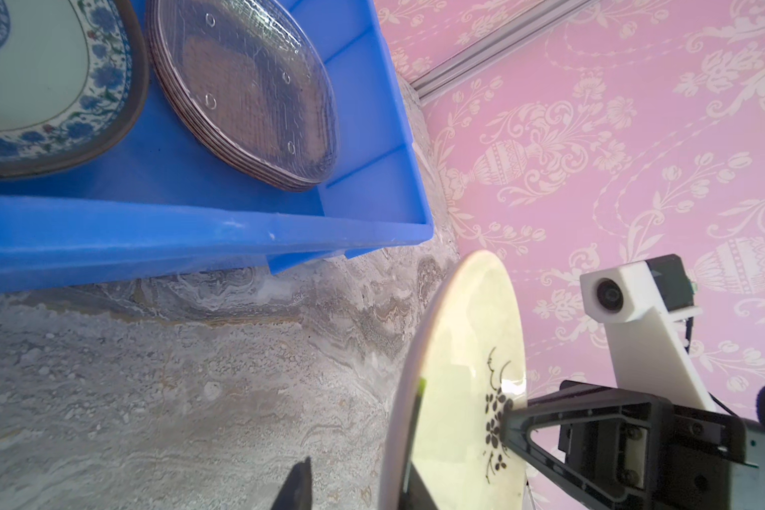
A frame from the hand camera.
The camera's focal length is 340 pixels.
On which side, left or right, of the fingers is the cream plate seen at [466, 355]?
right
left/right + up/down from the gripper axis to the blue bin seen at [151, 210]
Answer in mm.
53 mm to the left; 64 mm up
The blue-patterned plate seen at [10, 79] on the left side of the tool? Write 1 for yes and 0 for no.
1
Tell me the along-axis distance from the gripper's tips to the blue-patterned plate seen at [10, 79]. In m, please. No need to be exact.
0.09 m
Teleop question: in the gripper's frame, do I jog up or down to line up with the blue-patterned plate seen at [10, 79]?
up
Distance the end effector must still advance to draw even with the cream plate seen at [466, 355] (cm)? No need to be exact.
6 cm
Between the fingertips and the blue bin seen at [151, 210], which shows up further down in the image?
the fingertips
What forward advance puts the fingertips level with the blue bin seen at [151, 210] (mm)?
26 mm
